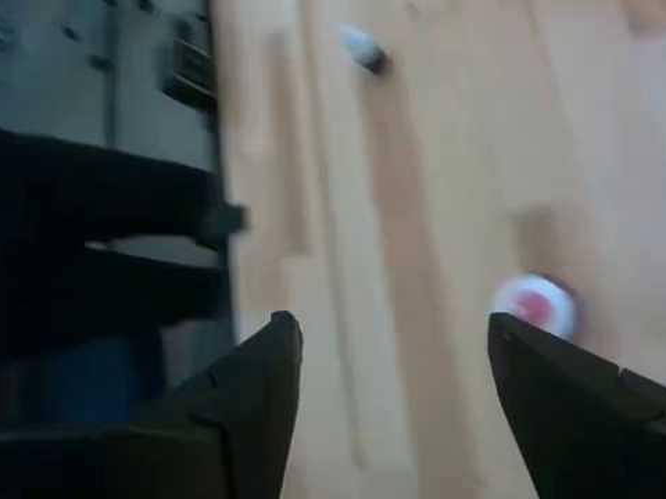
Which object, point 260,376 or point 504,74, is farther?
point 504,74

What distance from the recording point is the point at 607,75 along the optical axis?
9.94 inches

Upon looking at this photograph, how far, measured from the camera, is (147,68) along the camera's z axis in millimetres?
2009

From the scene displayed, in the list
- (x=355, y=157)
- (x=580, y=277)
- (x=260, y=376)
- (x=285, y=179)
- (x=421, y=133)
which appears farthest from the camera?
(x=285, y=179)

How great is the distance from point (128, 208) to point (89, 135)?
156.2 centimetres

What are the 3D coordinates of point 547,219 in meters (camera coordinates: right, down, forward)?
(0.126, -0.017, 0.258)

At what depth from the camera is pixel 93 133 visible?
7.095ft

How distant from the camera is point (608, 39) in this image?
25.5cm

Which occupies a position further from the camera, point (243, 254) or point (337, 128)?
point (243, 254)

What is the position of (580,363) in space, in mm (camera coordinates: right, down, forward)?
(42, 20, 75)

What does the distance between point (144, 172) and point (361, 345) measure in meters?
0.774

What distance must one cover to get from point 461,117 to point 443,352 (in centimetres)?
15.6

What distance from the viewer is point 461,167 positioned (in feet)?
0.958

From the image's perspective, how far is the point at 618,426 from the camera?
60mm

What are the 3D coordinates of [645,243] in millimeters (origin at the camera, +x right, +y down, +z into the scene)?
(165, -3, 229)

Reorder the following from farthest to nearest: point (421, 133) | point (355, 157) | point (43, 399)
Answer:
point (43, 399) → point (355, 157) → point (421, 133)

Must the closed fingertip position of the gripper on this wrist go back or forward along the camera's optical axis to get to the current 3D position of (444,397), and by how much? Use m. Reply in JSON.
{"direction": "forward", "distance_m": 0.166}

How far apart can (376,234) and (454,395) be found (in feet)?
0.389

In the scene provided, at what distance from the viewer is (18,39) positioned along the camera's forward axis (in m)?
2.822

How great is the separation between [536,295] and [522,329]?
8.6 centimetres

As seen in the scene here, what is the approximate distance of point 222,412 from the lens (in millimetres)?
63

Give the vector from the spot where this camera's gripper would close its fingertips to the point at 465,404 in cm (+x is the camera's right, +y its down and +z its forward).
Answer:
(6.5, 7.4, 15.8)

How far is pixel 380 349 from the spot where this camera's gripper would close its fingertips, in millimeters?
202

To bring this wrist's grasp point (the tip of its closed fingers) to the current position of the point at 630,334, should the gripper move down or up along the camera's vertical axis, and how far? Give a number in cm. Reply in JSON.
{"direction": "down", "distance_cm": 2.5}

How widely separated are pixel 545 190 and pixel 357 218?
0.129 m

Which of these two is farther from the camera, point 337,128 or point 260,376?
point 337,128

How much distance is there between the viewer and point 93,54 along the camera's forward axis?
227.3 centimetres
